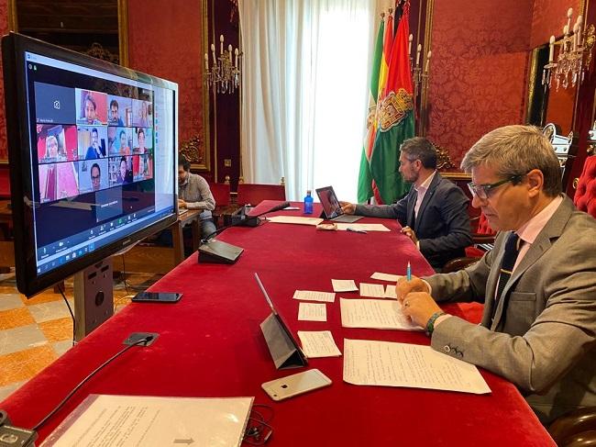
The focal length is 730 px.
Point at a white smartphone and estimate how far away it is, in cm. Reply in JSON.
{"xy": [296, 385], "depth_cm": 136.7}
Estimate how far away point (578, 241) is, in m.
1.560
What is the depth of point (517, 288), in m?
1.654
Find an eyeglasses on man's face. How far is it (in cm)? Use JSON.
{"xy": [490, 187], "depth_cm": 167.5}
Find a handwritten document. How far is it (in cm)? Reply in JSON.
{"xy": [408, 368], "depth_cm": 144.7}
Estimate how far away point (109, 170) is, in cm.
158.4
